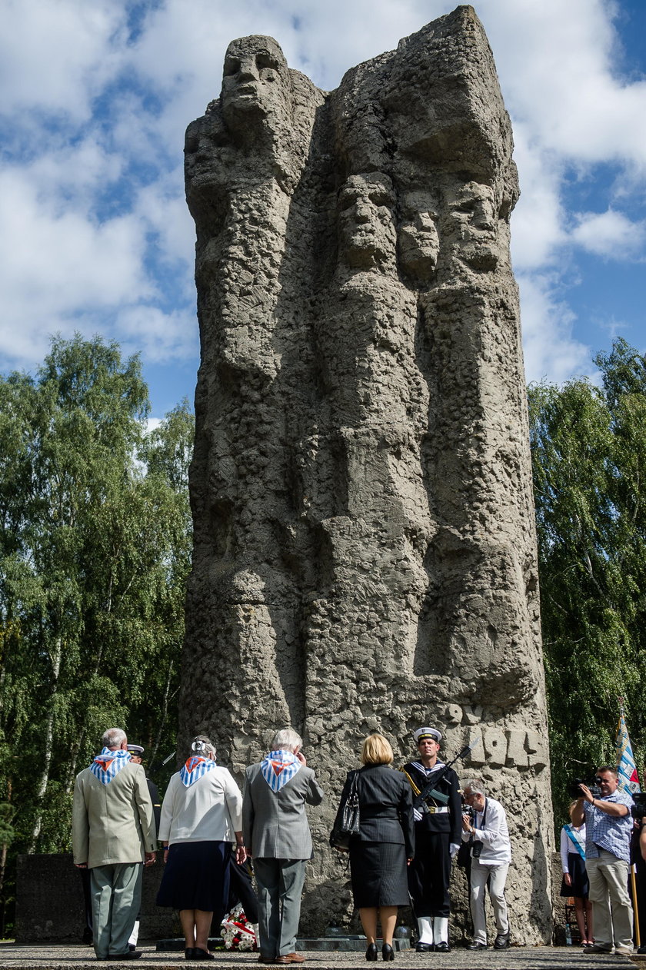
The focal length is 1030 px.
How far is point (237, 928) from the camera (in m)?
7.266
